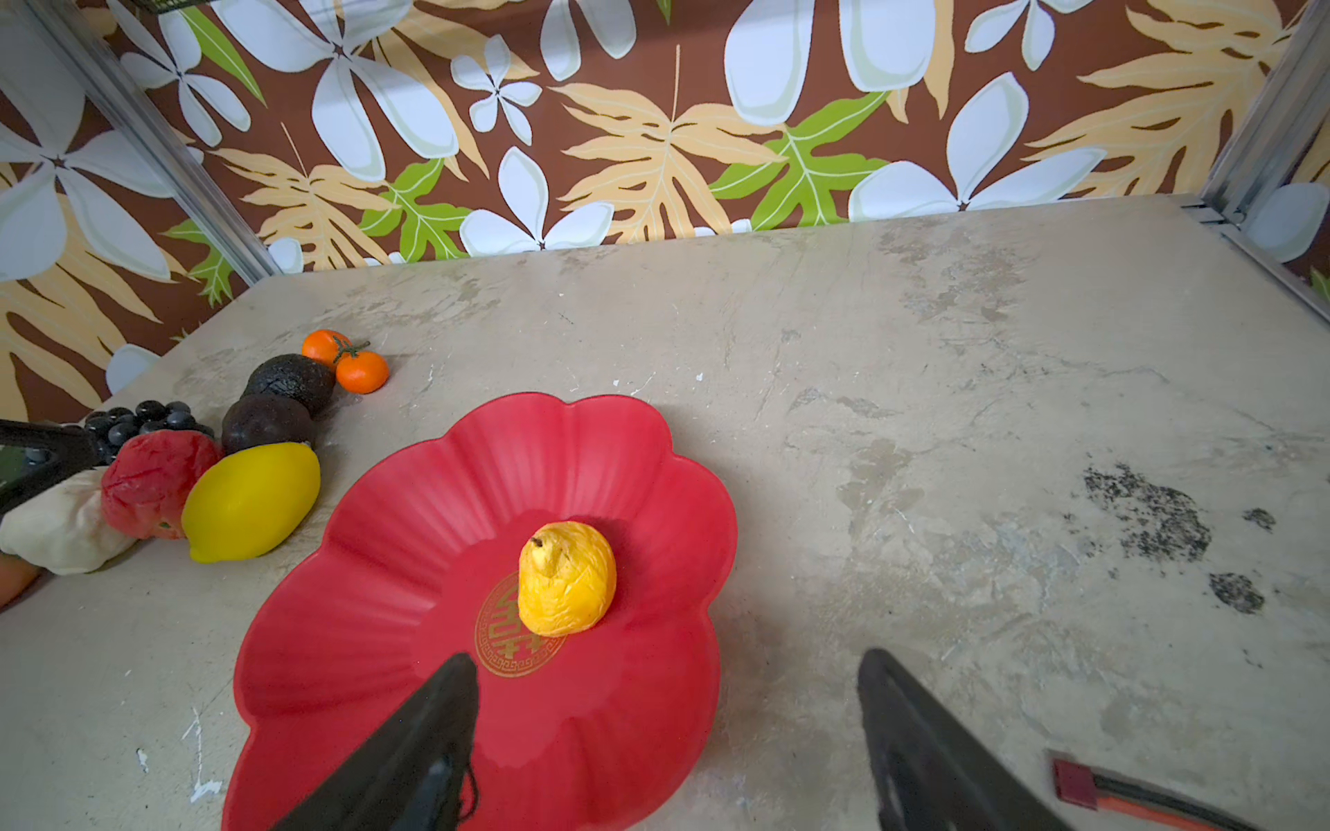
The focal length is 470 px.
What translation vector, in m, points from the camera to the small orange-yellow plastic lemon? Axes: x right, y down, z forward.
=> -0.049, 0.072, 0.234
